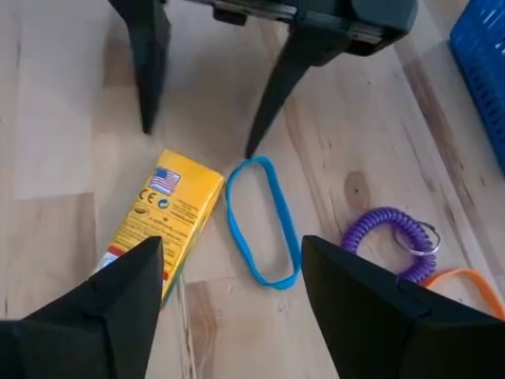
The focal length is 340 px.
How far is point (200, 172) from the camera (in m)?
0.187
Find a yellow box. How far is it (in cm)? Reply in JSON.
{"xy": [170, 211], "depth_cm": 17.6}
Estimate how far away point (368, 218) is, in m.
0.190
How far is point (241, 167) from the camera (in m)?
0.202
